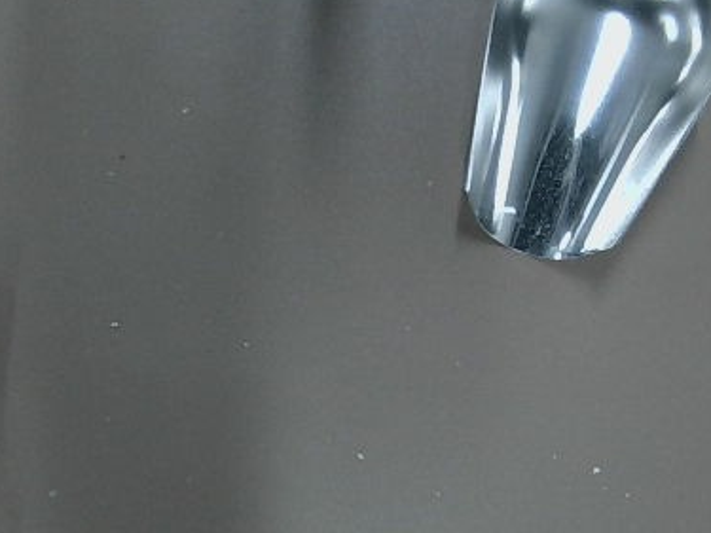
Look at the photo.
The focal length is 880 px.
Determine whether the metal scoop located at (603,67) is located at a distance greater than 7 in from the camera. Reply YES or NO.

YES.

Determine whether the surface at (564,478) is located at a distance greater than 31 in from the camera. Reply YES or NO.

NO.

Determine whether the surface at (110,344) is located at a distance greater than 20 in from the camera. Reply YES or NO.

NO.

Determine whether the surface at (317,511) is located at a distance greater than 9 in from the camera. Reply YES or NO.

YES.

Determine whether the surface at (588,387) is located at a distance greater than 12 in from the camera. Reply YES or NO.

YES.

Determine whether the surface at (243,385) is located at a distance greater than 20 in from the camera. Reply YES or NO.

NO.

